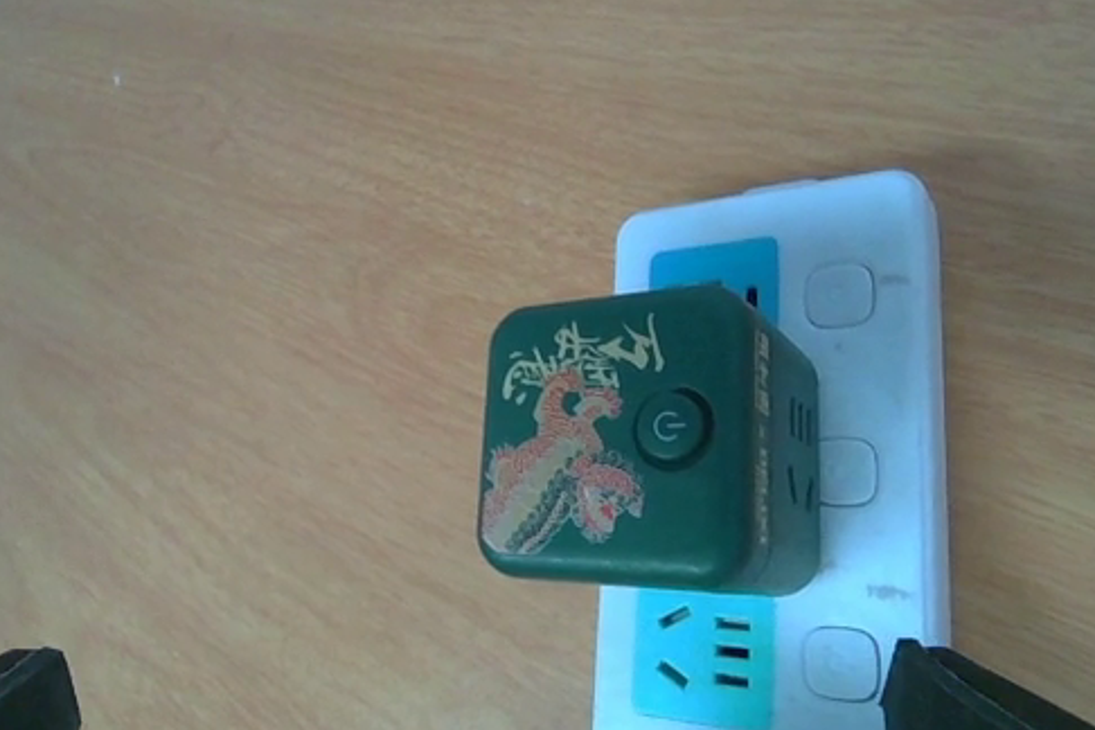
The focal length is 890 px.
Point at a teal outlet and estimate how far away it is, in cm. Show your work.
Position in the image: (706, 645)
Edges: (637, 657), (774, 664)
Size in pixels = √((774 − 637)² + (664 − 657)²) = 137 px
Actual size ≈ 3.2 cm
Distance = focal length × actual size ÷ size in pixels = 890 × 3.2 ÷ 137 = 20.8 cm
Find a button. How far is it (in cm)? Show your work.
Position in the image: (841, 656)
Edges: (841, 627), (841, 699)
Size in pixels = 699 − 627 = 72 px
Actual size ≈ 1.5 cm
Distance = focal length × actual size ÷ size in pixels = 890 × 1.5 ÷ 72 = 18.5 cm
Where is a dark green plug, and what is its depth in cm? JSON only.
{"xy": [650, 431], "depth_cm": 16.2}
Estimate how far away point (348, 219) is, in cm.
35.1
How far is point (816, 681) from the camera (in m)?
0.192
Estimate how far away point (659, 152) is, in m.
0.279
